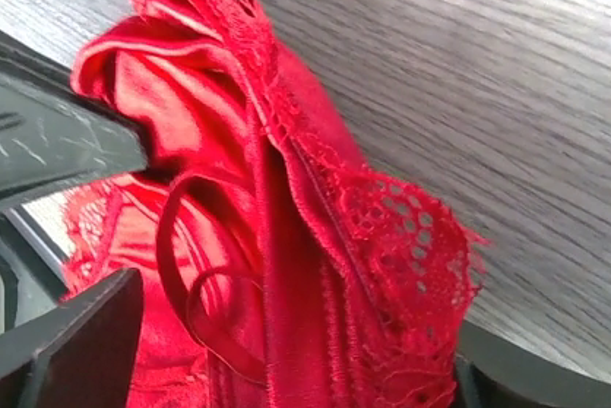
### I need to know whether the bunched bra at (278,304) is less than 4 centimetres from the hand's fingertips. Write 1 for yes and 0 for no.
0

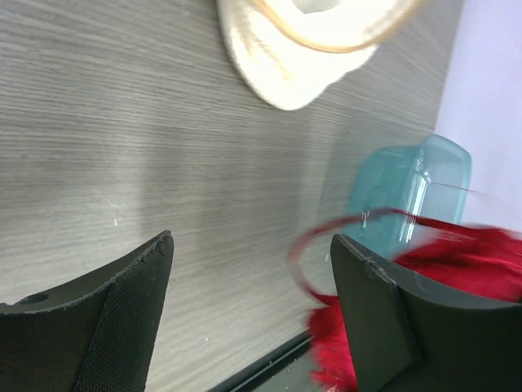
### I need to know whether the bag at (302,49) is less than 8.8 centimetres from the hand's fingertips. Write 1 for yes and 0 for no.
0

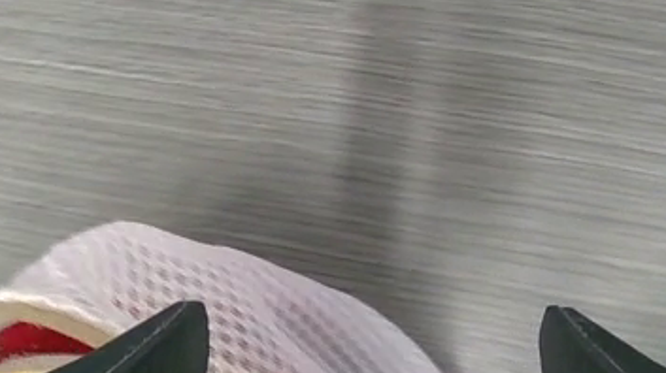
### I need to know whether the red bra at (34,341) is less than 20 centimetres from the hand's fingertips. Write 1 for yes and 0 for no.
1

